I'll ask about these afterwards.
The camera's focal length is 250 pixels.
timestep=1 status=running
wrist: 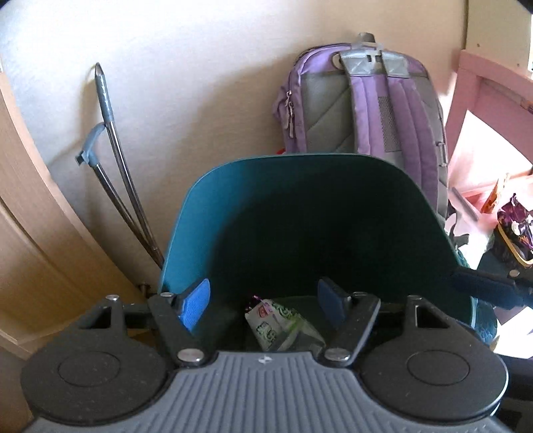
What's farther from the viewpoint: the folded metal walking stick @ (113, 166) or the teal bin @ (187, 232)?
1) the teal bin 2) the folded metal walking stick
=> 2
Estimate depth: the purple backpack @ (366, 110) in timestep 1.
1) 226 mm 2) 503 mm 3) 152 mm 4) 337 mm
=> 4
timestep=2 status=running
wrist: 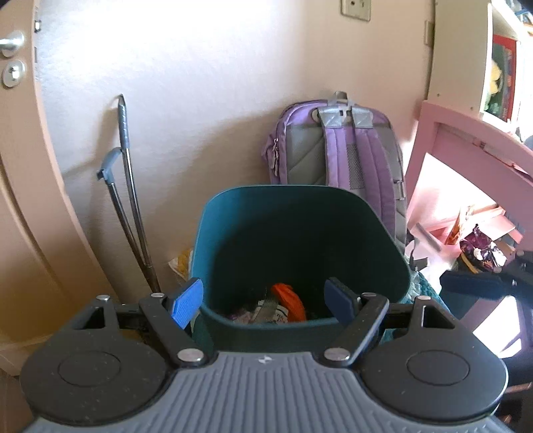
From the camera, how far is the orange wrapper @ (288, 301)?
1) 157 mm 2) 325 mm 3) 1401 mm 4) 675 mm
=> 2
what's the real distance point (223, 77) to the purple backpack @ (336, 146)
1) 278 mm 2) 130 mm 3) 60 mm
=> 1
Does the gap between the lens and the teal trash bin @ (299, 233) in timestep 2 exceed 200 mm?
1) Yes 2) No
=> 1
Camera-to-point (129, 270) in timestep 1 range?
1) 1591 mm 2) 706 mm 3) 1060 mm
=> 2
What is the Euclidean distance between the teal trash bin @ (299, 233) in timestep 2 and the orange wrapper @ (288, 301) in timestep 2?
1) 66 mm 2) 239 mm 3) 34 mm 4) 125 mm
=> 4
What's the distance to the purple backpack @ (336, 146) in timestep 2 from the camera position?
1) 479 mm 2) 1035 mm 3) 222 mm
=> 1
